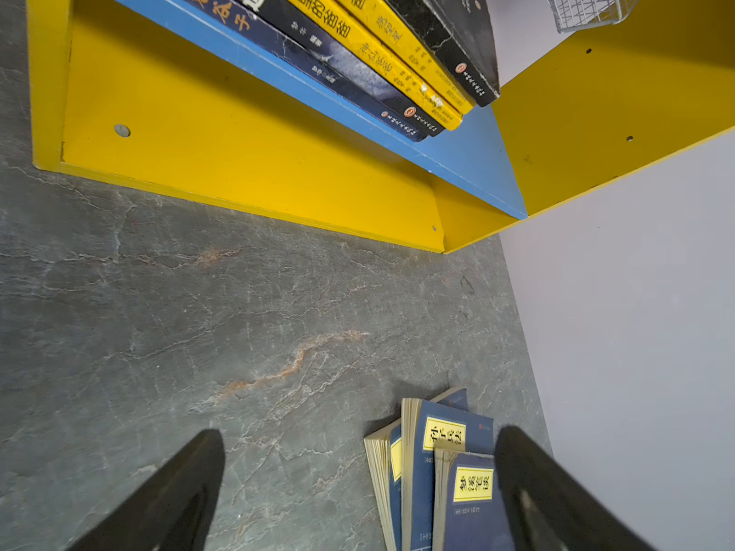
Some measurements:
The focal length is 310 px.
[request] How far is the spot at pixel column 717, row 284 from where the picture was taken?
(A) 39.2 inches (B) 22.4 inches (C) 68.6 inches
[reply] (B)
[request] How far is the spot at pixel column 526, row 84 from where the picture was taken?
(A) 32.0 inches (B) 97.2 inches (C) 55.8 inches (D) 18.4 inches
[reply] (D)
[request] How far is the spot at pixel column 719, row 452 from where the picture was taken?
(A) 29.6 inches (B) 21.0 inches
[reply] (B)
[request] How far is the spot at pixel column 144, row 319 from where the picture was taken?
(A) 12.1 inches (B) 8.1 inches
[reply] (B)
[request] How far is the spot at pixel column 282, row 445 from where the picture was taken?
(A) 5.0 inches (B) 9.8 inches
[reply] (B)
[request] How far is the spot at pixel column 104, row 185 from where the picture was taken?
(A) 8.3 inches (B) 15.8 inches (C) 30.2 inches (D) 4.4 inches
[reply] (A)
